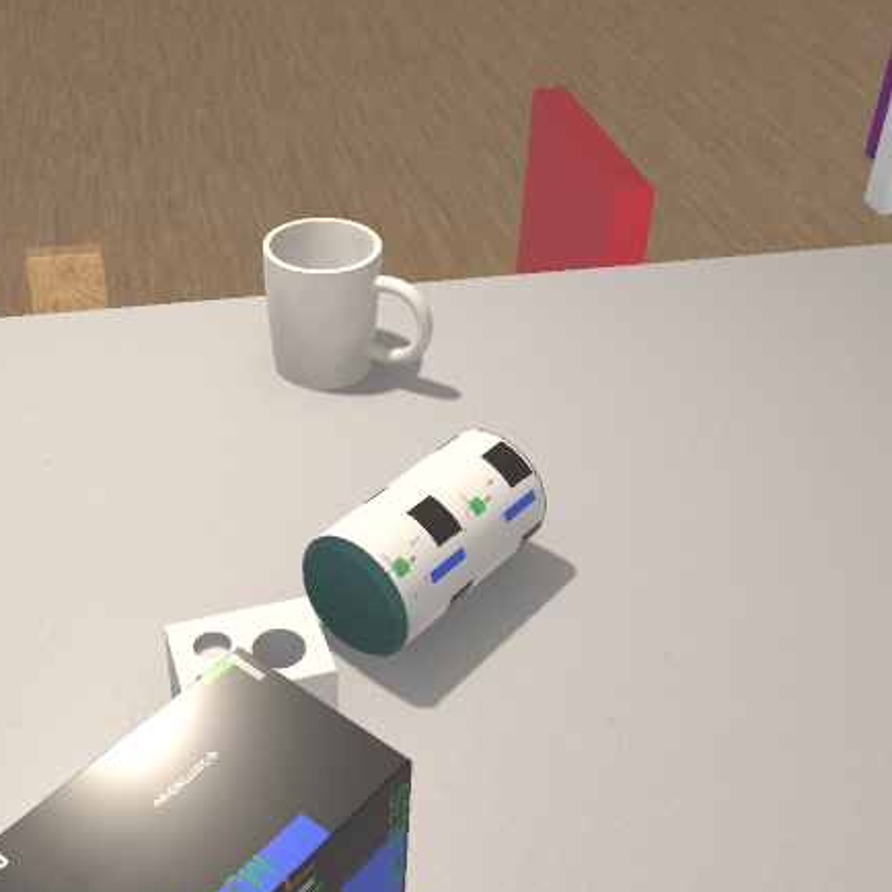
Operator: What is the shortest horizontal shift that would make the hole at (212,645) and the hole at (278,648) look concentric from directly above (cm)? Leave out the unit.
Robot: 2.9
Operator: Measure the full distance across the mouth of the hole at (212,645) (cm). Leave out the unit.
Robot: 1.7
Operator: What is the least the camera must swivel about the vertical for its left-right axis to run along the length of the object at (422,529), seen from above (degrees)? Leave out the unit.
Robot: 52
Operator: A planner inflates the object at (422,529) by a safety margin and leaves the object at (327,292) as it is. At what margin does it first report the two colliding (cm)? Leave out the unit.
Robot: 10.9
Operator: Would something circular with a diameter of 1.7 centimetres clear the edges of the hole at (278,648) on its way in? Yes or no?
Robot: yes
